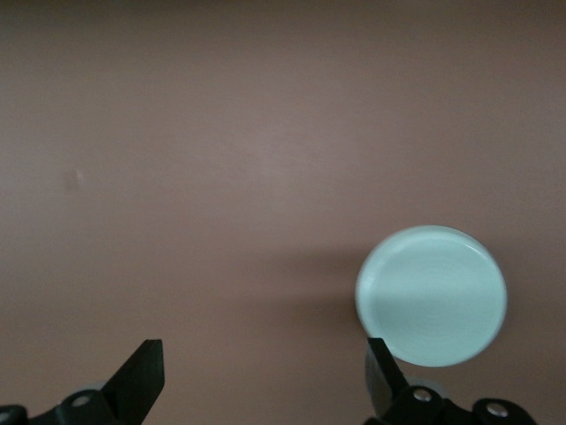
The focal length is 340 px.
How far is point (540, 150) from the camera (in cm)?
40.8
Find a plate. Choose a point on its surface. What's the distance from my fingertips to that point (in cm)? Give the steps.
Where the fingertips would meet: pixel (264, 346), depth ~ 16.4 cm
Plate: pixel (431, 294), depth ~ 39.8 cm
Ahead = object depth - fingertip depth = 39.8 - 16.4 = 23.4 cm
Right of the fingertips ~ 18.0 cm
Down from the fingertips ~ 2.9 cm
Straight-line distance = sqrt(ahead**2 + right**2 + down**2) = sqrt(23.4**2 + 18.0**2 + 2.9**2) = 29.7 cm
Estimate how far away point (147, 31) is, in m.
0.454
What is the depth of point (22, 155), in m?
0.484
